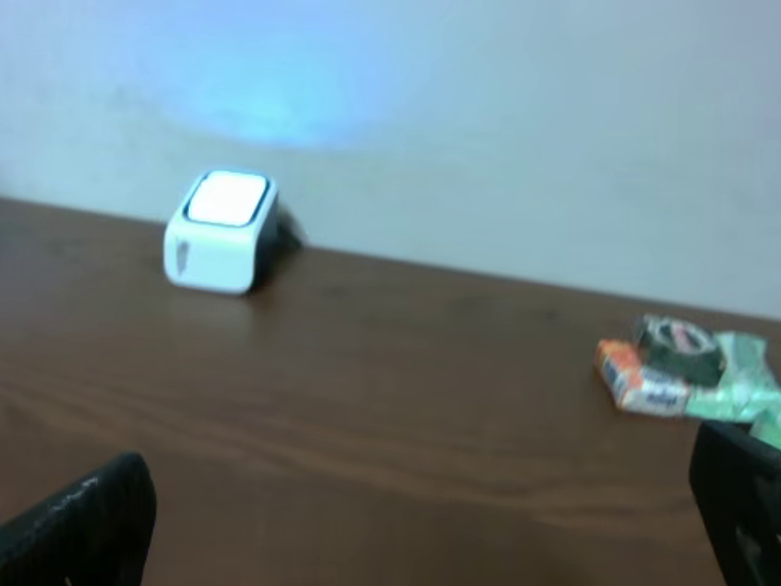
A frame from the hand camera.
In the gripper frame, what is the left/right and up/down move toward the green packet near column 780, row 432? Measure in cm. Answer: 26.2 cm to the right and 17.2 cm down.
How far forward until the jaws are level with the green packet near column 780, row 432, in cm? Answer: ~22.4 cm.
